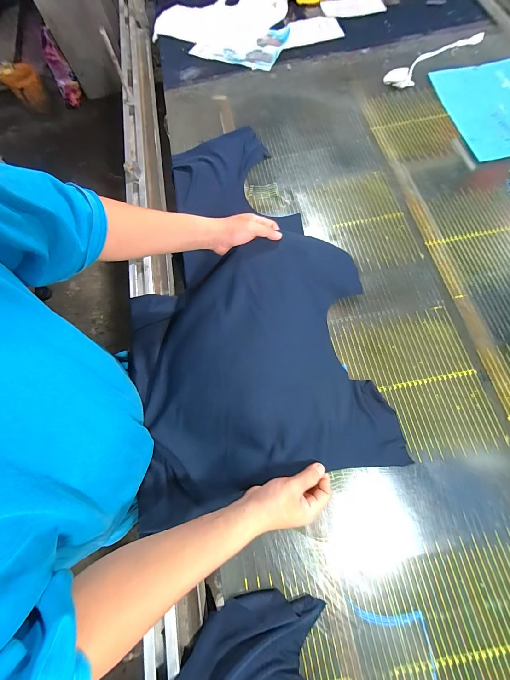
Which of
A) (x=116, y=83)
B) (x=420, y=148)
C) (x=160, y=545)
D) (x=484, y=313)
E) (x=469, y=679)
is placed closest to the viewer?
(x=160, y=545)

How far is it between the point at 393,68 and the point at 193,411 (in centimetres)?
117.9

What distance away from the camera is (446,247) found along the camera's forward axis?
609 millimetres

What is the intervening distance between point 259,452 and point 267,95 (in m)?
1.040

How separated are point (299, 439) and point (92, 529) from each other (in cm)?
31.3

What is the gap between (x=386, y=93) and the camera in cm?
80.3

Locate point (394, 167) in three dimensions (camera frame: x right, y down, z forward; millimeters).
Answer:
(379, -470, 708)

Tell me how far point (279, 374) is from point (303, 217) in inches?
16.64

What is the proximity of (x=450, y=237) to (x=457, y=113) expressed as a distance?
18.30 inches

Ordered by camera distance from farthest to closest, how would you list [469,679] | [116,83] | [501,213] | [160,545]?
[116,83]
[501,213]
[469,679]
[160,545]

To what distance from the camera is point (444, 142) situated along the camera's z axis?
0.728m

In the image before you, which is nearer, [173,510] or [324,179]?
[173,510]

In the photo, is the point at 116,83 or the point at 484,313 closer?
the point at 484,313

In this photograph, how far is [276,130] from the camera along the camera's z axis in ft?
2.463

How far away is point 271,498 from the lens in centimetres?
36.1

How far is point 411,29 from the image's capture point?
90.9 cm

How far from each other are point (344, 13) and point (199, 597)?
1.794 metres

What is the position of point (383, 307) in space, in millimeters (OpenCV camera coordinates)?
(278, -71, 563)

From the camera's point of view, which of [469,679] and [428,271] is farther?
[428,271]

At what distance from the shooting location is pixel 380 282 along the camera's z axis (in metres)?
0.579

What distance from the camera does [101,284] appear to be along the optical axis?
1.599 metres

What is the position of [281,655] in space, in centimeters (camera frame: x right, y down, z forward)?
(3.9, 47.3, 39.0)

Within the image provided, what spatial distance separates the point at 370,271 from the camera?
59.4 cm
